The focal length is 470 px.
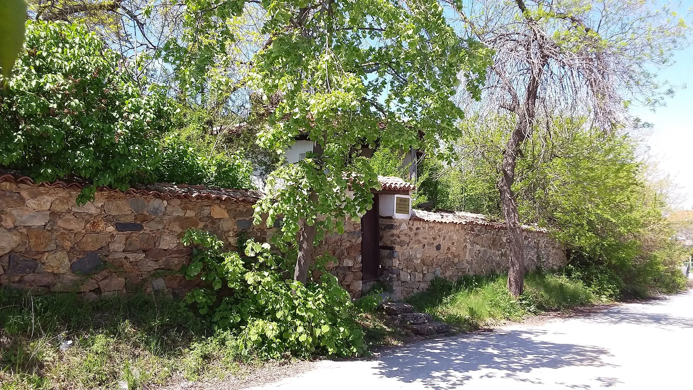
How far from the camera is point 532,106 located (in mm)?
10133

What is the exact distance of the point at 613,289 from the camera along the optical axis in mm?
13977

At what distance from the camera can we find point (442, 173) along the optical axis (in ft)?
45.3

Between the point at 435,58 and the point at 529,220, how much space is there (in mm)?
8716

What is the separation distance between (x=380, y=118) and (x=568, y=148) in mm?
6755

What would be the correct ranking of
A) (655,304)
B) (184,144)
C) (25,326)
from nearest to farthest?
(25,326), (184,144), (655,304)

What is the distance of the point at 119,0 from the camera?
8.80 metres

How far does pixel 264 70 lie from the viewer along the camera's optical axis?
6.07m

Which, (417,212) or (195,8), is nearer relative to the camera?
(195,8)

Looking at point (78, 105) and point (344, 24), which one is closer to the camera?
point (78, 105)

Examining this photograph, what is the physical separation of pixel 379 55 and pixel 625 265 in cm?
1247

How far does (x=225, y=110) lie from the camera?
12.7m

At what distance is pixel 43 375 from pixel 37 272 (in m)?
1.39

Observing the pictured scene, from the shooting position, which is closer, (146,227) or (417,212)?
(146,227)

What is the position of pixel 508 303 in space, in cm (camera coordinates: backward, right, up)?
(-1038, 353, -237)

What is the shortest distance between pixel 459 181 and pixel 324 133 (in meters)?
8.39

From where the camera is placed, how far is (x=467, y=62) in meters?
6.27

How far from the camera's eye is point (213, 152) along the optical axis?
9.93 metres

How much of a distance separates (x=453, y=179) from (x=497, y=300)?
477cm

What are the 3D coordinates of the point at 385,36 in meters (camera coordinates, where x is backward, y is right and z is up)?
(-6.51, 0.54, 2.18)

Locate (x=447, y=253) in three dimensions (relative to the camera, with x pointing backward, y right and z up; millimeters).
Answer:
(-11422, 2421, -1412)

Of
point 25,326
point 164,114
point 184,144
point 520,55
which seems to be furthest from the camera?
point 520,55

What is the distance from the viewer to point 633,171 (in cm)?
1318
